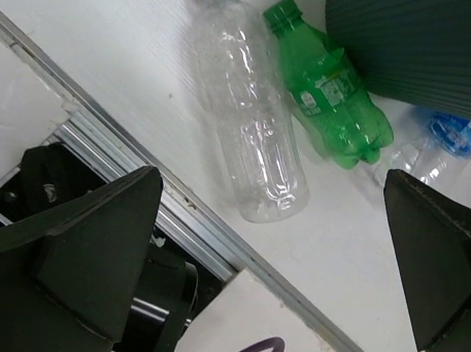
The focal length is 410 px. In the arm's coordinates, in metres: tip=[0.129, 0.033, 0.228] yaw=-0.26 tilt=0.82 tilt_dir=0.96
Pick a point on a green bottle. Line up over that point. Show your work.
Green bottle: pixel (321, 78)
Where the gripper would land: (191, 120)
Offset right in the picture: about 0.097 m
Offset up in the picture: about 0.037 m
Picture right, in the arm's axes = (cos(yaw), sin(yaw)) = (cos(-0.26), sin(-0.26)) = (0.966, -0.257)
Picture up, in the arm's axes = (-sin(yaw), cos(yaw)) = (0.257, 0.966)
Move = offset right * picture right + offset up * picture up = 0.097 * (0.966, -0.257) + 0.037 * (0.257, 0.966) = (0.103, 0.011) m
Target = tip + move = (0.129, 0.033) + (0.103, 0.011) = (0.232, 0.044) m
Length of the move = sqrt(0.103^2 + 0.011^2) = 0.104 m
Lined up before the move (within 0.02 m)? 0.104 >= 0.02, so no
